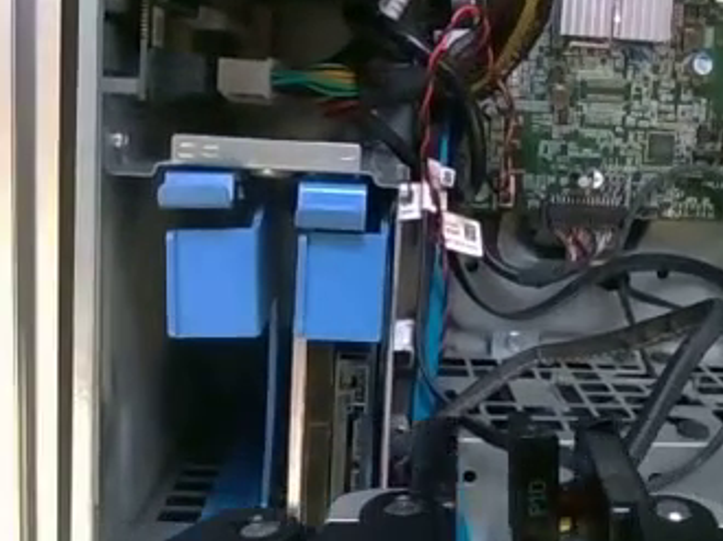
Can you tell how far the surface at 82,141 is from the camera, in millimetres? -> About 195 millimetres.
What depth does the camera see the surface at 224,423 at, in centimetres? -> About 34.5 centimetres.
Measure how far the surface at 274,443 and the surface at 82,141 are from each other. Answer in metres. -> About 0.104 metres.
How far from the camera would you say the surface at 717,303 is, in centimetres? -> About 36.2 centimetres.
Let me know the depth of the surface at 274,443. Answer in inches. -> About 10.0 inches.
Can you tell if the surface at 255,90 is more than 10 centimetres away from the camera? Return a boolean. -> True
